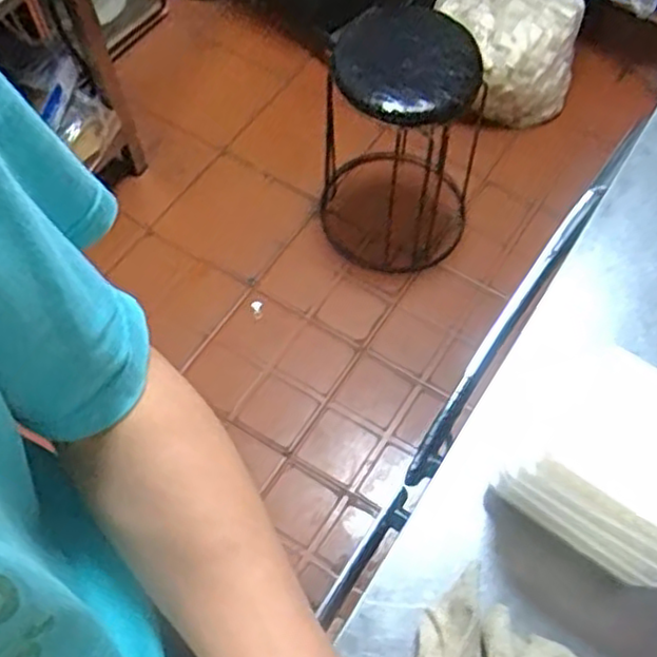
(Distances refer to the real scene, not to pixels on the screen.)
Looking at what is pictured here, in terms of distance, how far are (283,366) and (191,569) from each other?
1243 mm

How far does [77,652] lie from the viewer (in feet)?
1.033

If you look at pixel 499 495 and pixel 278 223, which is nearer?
pixel 499 495

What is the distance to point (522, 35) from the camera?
1.737 meters

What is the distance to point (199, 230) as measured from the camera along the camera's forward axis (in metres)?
1.793

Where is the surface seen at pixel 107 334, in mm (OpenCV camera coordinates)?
(-102, 4, 342)

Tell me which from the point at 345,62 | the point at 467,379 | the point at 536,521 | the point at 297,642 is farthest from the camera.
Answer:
the point at 345,62

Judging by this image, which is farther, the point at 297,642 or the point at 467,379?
the point at 467,379

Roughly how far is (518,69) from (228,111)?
771 mm

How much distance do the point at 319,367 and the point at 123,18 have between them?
1126 millimetres

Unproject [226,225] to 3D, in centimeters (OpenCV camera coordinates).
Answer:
(-24.5, -24.5, 181.1)

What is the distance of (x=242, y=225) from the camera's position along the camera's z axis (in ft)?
5.944

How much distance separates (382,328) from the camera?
164.2 cm

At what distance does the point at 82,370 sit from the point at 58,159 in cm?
11.7

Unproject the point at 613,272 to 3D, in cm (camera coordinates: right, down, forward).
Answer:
(30.7, -5.9, 76.2)

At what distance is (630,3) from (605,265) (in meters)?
1.451

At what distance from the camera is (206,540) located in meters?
0.350

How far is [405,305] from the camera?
166.6cm

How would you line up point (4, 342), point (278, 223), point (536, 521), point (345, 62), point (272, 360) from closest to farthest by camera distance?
1. point (4, 342)
2. point (536, 521)
3. point (345, 62)
4. point (272, 360)
5. point (278, 223)

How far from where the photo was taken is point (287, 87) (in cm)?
202.8

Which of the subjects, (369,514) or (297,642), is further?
(369,514)

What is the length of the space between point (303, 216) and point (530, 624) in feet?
4.395

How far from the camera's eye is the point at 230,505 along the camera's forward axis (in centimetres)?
35.8
